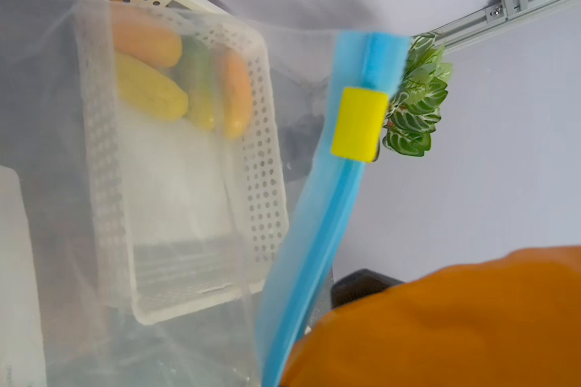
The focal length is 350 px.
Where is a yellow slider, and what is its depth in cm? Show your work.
Position in the image: (358, 123)
Edge pixels: (338, 119), (381, 129)
Size in pixels = √((381 − 338)² + (129 − 119)²) = 44 px
Real size ≈ 1.3 cm
Depth = focal length × real size ÷ size in pixels = 350 × 1.3 ÷ 44 = 10.3 cm
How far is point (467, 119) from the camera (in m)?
0.658
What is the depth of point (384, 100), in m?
0.096
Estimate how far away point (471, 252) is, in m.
0.650
